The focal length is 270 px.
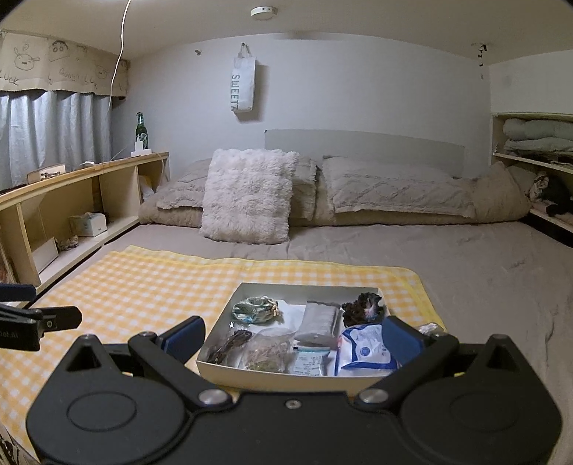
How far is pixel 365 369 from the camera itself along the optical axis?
350mm

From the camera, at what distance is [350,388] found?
336mm

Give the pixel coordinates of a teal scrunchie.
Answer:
(255,309)

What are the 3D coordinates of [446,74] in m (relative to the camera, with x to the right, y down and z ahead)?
(0.916, -0.945, 1.202)

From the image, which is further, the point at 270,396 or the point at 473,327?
the point at 473,327

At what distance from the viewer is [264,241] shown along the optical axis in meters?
0.972

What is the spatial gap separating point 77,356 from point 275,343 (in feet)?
1.317

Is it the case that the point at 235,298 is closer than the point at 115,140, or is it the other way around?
the point at 235,298

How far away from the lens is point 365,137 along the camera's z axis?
1.369 meters

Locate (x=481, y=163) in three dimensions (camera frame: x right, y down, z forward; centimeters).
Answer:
(119.8, -45.0, 135.4)

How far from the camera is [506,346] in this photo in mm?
64

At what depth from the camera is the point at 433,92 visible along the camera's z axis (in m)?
1.254

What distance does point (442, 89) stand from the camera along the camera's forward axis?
1.240 m

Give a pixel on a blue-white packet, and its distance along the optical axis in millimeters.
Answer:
(364, 352), 387 millimeters

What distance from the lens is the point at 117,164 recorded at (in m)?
0.963

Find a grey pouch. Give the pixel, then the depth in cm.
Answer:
(319, 319), 51.9 cm

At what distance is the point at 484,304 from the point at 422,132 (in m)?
1.125

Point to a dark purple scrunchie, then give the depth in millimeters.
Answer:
(364, 308), 505 millimeters

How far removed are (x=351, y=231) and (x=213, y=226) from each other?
1.774 feet

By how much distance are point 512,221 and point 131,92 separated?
88.81 inches

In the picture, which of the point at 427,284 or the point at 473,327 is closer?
the point at 473,327
